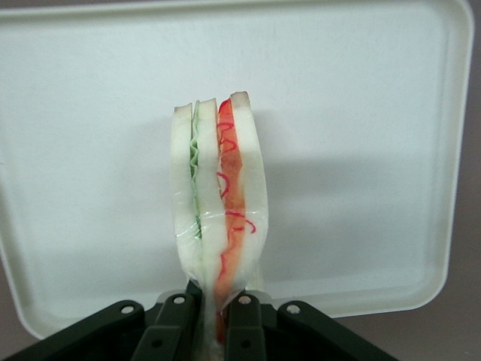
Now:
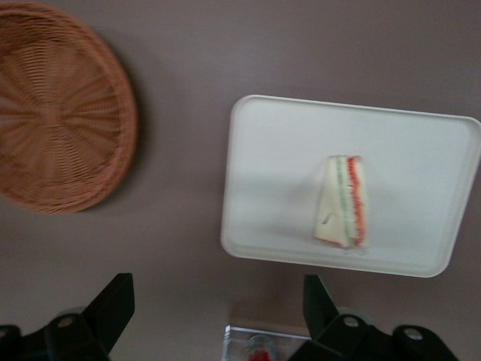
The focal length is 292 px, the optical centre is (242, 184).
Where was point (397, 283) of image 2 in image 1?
[367, 325]
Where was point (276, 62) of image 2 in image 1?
out of view
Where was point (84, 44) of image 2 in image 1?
out of view
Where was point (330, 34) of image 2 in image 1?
out of view
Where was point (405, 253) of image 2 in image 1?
[370, 273]
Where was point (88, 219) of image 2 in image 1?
out of view
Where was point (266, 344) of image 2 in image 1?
out of view
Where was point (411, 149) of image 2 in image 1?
[338, 77]
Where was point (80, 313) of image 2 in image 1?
on the gripper
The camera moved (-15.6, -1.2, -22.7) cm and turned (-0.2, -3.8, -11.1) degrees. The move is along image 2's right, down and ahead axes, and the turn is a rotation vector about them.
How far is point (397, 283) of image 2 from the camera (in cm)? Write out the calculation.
Match in image 1: (367, 325)
Lens distortion: small
Corrected for the turn = (367, 325) rotated by (0.2, 3.8, 11.1) degrees = (360, 352)
Parallax in y = 352 - 283 = 69 px
Pixels from centre = 352 - 184 = 168 px
Depth = (focal length × move down - pixels from centre × move ahead) / parallax = (292 × (-1.2) - 168 × (-22.7)) / 69 = (-350.4 - (-3813.6)) / 69 = 3463.2 / 69 = 50.2 cm
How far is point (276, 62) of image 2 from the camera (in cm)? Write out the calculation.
Match in image 1: out of view, so can't triangulate
Depth ≈ 42.9 cm
